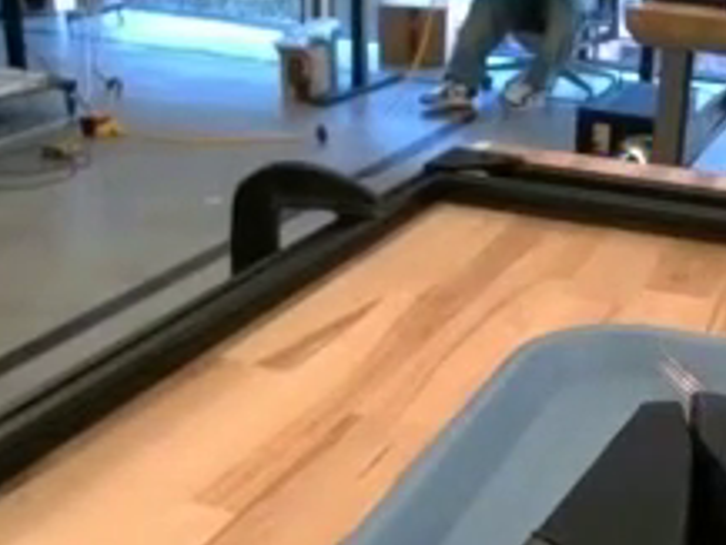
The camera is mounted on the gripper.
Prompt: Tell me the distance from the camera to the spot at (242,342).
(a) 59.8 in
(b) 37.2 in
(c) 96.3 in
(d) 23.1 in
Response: d

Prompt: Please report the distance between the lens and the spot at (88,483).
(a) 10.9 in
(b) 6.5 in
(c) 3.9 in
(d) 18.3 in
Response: d

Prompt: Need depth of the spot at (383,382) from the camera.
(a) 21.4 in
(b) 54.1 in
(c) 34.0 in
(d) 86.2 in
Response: a

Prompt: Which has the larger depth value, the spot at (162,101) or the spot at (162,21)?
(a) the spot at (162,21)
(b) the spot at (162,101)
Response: a

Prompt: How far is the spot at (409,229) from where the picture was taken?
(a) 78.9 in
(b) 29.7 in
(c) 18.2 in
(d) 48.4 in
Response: b

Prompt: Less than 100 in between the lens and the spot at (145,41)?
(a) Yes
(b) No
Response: b

